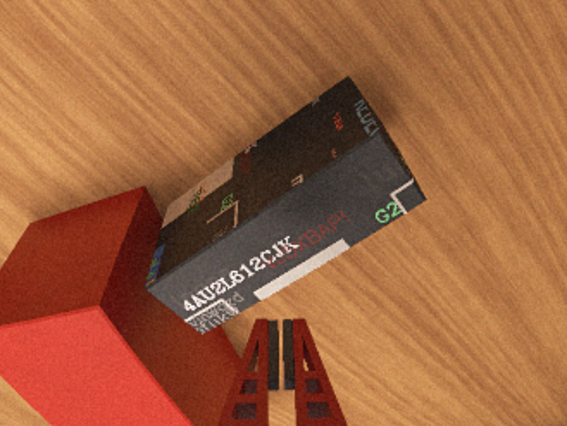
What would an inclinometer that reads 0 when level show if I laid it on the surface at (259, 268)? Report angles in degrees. 0°.
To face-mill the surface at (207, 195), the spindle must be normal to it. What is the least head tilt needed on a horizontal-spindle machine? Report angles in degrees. 0°.
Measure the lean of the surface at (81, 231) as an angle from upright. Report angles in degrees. 0°.
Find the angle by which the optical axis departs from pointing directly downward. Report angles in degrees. 33°.
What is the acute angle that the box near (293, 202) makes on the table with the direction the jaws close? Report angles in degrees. 37°.
